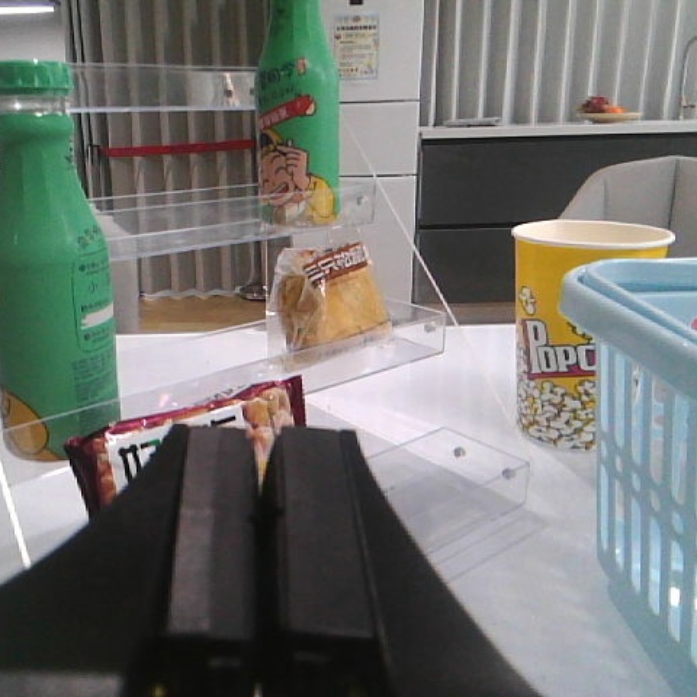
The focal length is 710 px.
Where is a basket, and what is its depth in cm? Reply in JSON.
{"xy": [655, 315], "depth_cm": 31.9}
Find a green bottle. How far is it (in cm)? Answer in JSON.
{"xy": [45, 250], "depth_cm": 35.5}
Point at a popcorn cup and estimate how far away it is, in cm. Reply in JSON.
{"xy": [558, 392], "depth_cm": 58.9}
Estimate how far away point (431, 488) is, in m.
0.548
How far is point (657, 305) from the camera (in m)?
0.421
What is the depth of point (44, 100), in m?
0.349
